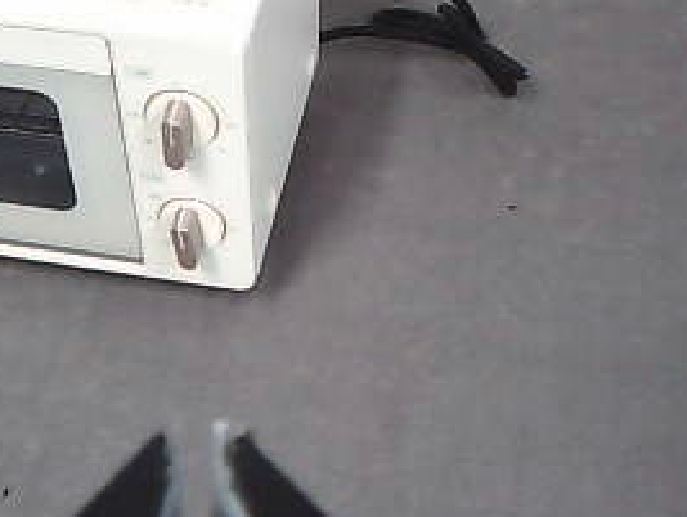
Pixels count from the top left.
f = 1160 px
**Given pixel [63, 446] and pixel [297, 99], return the one closer to the camera.
(A) pixel [63, 446]
(B) pixel [297, 99]**
(A)

**Looking at this photo, what's the depth of pixel [400, 276]?
(A) 10 inches
(B) 27 inches
(C) 20 inches
(D) 14 inches**
(B)

**What's the depth to pixel [405, 348]?
(A) 108 inches
(B) 67 inches
(C) 42 inches
(D) 26 inches**
(D)

**Give an estimate of the distance between pixel [405, 348] and pixel [63, 446].
(A) 14 inches
(B) 8 inches**
(B)

